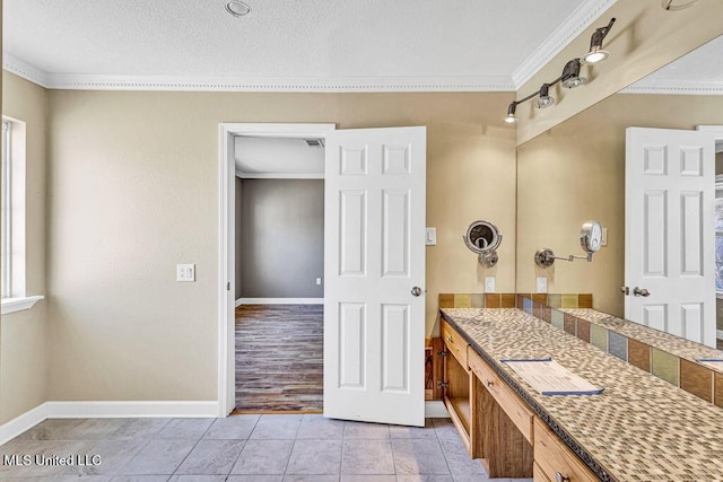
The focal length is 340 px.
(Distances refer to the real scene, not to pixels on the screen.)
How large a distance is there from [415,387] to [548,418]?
1.32 metres

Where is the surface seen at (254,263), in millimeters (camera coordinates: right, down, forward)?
(-2079, 440, 6613)

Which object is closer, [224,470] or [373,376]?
[224,470]

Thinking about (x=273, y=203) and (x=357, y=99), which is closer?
(x=357, y=99)

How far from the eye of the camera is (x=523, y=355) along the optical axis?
156 cm

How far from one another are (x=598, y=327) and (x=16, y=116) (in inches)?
145

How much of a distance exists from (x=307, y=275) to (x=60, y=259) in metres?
4.34

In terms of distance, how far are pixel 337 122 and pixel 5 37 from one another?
6.54 feet

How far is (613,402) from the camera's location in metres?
1.13

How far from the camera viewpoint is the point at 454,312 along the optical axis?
2.38 metres

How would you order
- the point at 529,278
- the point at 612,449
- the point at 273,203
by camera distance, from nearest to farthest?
the point at 612,449
the point at 529,278
the point at 273,203

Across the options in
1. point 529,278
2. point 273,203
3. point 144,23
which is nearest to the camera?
point 144,23

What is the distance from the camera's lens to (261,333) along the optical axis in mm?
4641

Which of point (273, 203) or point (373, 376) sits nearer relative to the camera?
point (373, 376)

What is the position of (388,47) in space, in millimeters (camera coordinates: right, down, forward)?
(162, -1176, 2066)

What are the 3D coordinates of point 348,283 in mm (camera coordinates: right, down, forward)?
(-91, 300, 2369)

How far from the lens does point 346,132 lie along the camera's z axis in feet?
7.77

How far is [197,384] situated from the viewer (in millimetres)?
2480

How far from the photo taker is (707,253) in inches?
44.9

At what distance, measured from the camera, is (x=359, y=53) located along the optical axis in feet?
7.00

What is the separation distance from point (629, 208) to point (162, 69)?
286 centimetres

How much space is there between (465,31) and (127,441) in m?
3.25

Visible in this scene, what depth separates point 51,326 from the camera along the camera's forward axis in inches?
97.0
